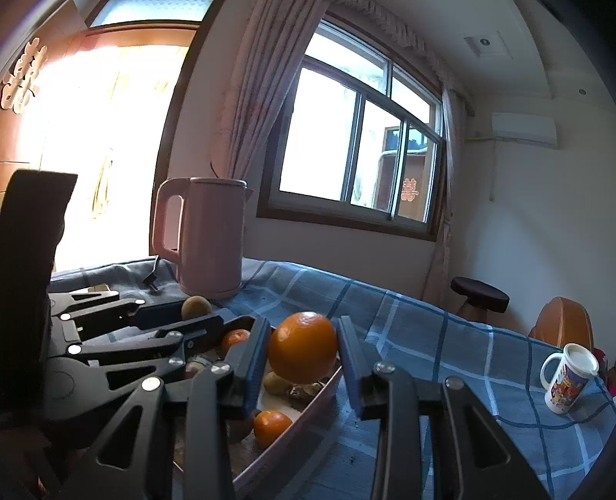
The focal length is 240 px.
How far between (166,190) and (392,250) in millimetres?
1785

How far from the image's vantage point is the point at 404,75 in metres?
1.459

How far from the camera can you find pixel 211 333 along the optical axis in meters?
0.148

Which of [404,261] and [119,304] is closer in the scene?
[119,304]

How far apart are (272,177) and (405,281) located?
5.143ft

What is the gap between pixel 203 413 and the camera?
0.176 ft

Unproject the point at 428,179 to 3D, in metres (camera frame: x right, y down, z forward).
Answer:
(1.290, -0.845, 2.017)

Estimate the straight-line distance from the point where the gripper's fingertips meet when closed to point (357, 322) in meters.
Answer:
0.292

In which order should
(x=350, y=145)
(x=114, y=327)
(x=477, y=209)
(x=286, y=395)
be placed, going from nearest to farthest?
(x=114, y=327) < (x=286, y=395) < (x=350, y=145) < (x=477, y=209)

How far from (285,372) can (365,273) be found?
1.722 metres

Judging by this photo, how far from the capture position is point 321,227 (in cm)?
143.0

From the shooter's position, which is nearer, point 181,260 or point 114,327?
point 114,327

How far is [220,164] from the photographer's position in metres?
0.970

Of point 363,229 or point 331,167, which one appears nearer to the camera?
point 331,167

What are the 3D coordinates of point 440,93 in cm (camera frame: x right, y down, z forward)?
(141.4, -171.7, 159.3)

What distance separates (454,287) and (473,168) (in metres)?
1.390

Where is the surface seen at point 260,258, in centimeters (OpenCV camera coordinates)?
(-22.2, -2.7, 129.7)

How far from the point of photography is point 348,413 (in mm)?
214

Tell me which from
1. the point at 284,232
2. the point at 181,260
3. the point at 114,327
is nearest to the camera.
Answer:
the point at 114,327

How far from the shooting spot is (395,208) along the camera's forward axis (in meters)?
1.795

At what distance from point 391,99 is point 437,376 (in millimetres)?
1912

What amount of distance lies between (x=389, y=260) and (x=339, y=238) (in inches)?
23.22

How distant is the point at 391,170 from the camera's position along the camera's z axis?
5.719ft

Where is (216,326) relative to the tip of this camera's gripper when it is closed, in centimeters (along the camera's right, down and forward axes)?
(-6.0, 0.8, 2.5)

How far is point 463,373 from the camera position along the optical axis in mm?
282

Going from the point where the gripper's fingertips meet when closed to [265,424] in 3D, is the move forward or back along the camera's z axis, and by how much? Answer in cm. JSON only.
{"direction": "forward", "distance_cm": 3.0}

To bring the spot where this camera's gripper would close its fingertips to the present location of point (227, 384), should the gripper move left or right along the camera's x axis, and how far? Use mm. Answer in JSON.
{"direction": "left", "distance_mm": 26}
